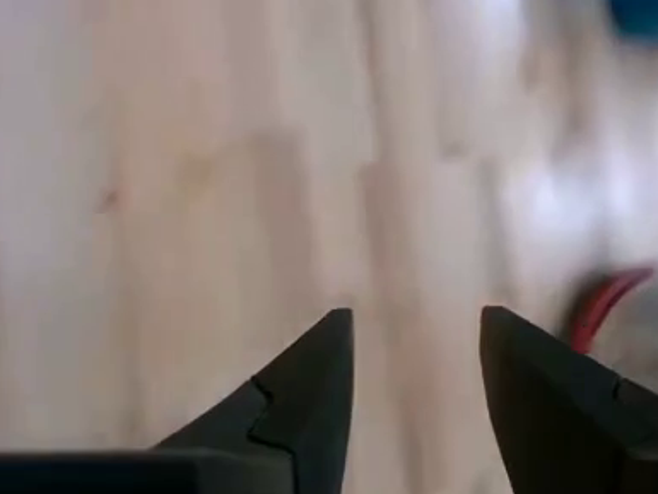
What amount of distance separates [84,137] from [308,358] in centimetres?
20.4

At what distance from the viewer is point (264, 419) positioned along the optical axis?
66 millimetres

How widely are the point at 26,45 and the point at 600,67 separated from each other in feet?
1.192

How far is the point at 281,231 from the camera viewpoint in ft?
0.932

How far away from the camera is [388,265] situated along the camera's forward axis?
30.9 cm

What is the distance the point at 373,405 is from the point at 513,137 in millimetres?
192

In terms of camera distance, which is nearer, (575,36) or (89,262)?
(89,262)

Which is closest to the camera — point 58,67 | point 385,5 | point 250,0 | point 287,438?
point 287,438

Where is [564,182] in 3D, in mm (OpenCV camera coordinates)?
(163, -45, 373)

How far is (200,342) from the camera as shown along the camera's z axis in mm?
265

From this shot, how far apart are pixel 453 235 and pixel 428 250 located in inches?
0.83

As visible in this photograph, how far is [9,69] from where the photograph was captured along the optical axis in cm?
23.7

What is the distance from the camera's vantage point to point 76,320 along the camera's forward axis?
243mm

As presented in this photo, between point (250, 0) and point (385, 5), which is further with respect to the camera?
point (385, 5)

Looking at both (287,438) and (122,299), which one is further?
(122,299)

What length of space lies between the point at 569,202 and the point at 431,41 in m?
0.147

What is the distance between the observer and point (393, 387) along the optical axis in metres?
0.307

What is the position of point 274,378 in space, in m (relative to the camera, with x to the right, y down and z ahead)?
(-0.007, 0.018, 0.075)

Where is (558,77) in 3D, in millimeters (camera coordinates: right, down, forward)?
(159, -118, 374)

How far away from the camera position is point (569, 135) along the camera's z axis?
1.236ft

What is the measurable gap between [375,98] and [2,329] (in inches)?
8.27

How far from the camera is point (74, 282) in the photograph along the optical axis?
0.244m

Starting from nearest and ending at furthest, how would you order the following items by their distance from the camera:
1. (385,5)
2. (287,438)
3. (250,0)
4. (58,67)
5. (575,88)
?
1. (287,438)
2. (58,67)
3. (250,0)
4. (385,5)
5. (575,88)
